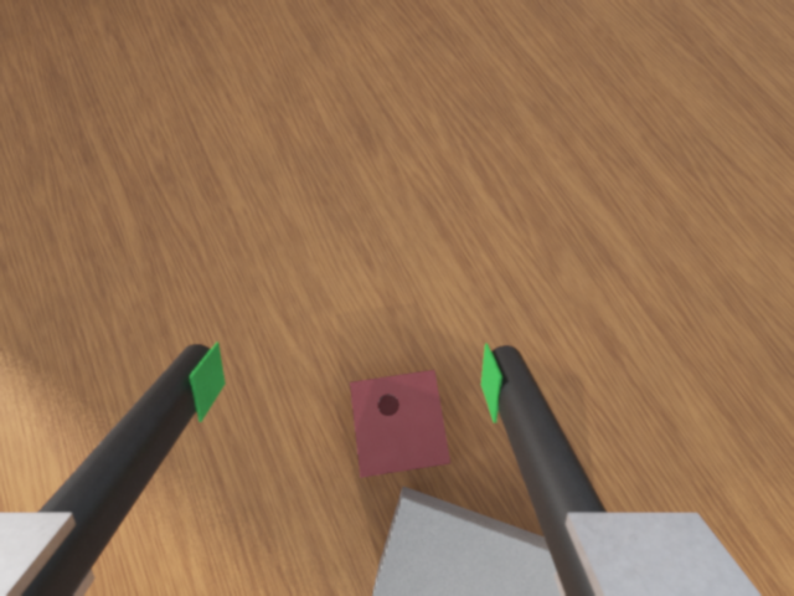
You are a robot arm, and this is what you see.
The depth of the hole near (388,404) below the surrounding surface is 1 centimeter.
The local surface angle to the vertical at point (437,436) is 90 deg.
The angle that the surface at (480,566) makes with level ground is 0 deg.
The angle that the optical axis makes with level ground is 72 deg.
